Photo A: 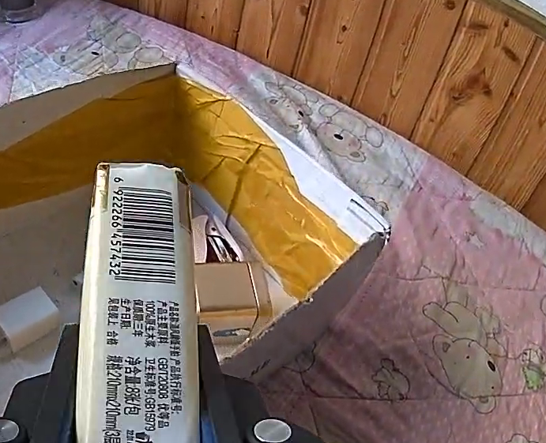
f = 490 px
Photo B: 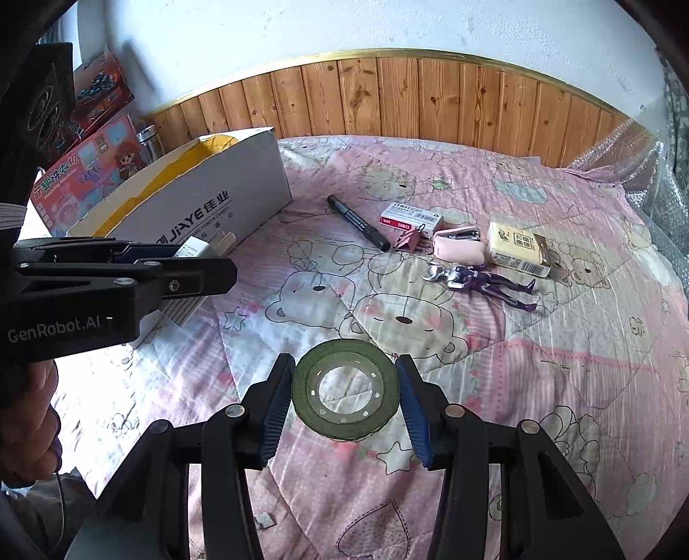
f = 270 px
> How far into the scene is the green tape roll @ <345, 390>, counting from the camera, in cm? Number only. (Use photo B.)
18.8
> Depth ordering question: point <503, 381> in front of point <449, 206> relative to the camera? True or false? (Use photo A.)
true
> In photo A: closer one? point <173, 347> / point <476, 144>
point <173, 347>
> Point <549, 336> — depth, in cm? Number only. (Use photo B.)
19.1
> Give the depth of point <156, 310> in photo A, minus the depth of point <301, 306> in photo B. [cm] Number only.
-15.1
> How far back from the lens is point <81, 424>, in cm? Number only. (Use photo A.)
7.8
